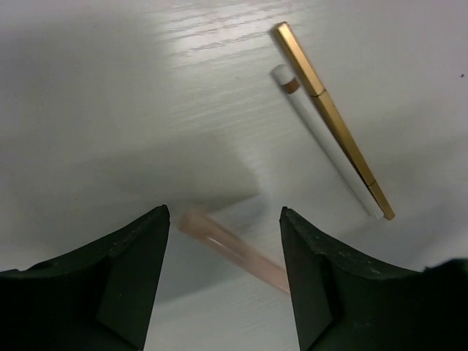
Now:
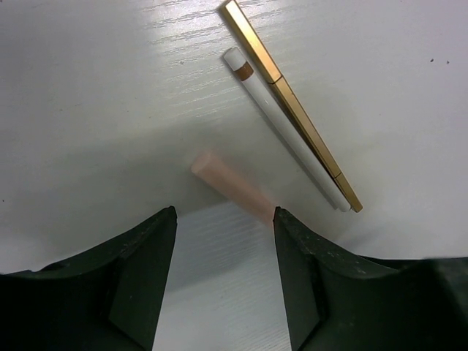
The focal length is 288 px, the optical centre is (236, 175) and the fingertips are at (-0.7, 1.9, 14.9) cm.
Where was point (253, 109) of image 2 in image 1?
[297, 120]
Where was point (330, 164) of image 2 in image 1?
[365, 173]
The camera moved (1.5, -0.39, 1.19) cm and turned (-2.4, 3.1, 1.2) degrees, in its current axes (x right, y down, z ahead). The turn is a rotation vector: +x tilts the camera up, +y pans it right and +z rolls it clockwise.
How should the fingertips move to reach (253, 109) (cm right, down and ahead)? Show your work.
Same point in image 1: (297, 120)
Lens distortion: small
Corrected for the turn = (297, 120) rotated by (2.4, -3.1, -1.2) degrees = (280, 107)
Disparity in x = 280 - 253 = 27 px
Pixels from centre = 280 - 236 = 44 px
Depth = (focal length * move right - pixels from centre * move ahead) / disparity = (288 * 1.5 - 44 * 1.19) / 27 = (432 - 52.36) / 27 = 379.64 / 27 = 14.1 cm
Right of the camera = (x - centre x) * depth / focal length = (253 - 236) * 14.1 / 288 = 0.8 cm
Down from the camera = (y - centre y) * depth / focal length = (109 - 175) * 14.1 / 288 = -3.2 cm
From the fingertips = (right, down, depth) - fingertips = (0.8, -3.2, 14.1) - (-0.7, 1.9, 14.9) = (1.5, -5.1, -0.8) cm
Between the fingers? no
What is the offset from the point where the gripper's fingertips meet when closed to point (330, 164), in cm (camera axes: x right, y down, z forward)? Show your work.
Same point in image 1: (365, 173)
Lens distortion: small
Corrected for the turn = (365, 173) rotated by (2.4, -3.1, -1.2) degrees = (347, 159)
Disparity in x = 347 - 330 = 17 px
Pixels from centre = 347 - 236 = 111 px
Depth = (focal length * move right - pixels from centre * move ahead) / disparity = (288 * 1.5 - 111 * 1.19) / 17 = (432 - 132.09) / 17 = 299.91 / 17 = 17.6 cm
Right of the camera = (x - centre x) * depth / focal length = (330 - 236) * 17.6 / 288 = 5.7 cm
Down from the camera = (y - centre y) * depth / focal length = (164 - 175) * 17.6 / 288 = -0.7 cm
From the fingertips = (right, down, depth) - fingertips = (5.7, -0.7, 17.6) - (-0.7, 1.9, 14.9) = (6.4, -2.6, 2.7) cm
Between the fingers? no
